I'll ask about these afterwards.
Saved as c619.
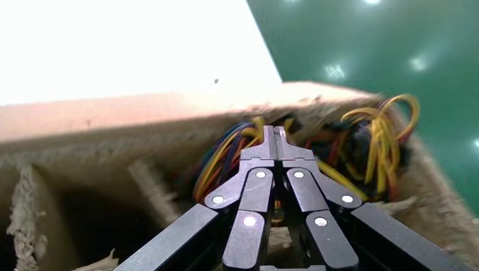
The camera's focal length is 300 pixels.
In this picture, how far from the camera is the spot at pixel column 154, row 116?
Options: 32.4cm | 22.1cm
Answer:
22.1cm
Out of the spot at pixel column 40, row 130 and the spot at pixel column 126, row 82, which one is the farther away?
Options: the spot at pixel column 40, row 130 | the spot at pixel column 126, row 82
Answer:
the spot at pixel column 126, row 82
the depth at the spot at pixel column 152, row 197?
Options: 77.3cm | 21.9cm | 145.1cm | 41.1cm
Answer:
21.9cm
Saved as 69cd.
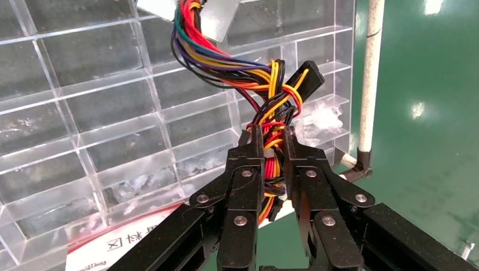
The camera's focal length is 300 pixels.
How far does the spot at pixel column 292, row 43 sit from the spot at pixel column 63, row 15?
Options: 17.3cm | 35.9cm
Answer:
35.9cm
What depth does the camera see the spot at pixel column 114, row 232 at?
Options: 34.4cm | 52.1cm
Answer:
52.1cm
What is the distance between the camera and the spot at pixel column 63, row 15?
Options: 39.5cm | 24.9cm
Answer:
39.5cm
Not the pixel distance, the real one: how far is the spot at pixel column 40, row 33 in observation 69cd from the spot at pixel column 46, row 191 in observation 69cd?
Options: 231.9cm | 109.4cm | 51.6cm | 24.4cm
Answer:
24.4cm
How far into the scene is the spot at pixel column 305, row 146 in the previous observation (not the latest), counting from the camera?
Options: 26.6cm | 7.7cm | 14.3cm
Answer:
26.6cm
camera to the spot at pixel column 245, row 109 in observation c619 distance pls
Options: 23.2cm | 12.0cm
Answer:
23.2cm
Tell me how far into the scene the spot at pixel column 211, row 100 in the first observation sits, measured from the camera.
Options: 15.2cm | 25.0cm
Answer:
25.0cm
